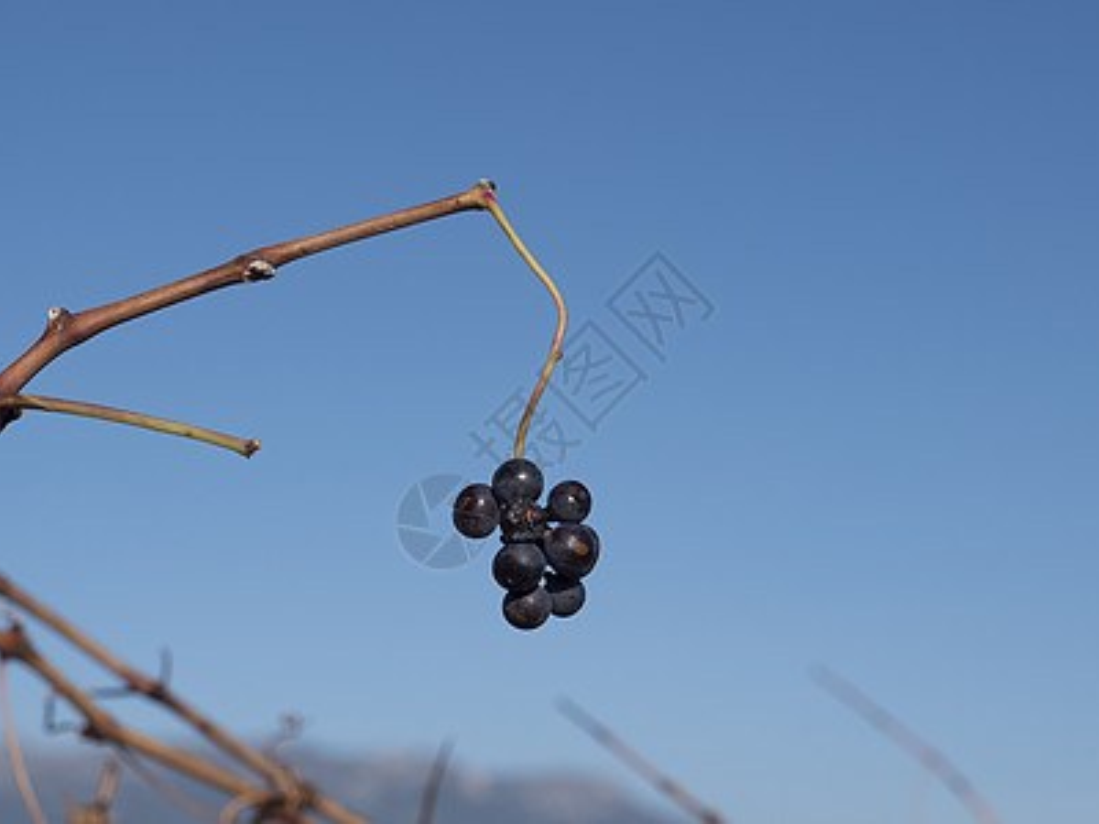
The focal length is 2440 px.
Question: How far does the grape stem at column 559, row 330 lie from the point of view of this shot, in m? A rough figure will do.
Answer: 0.64 m

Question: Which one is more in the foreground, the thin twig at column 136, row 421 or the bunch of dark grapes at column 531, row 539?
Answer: the thin twig

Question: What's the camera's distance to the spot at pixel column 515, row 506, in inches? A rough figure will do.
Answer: 25 in

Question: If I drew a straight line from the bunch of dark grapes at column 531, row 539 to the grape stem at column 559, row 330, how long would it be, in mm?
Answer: 55 mm

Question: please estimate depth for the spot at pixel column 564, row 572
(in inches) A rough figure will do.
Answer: 25 in

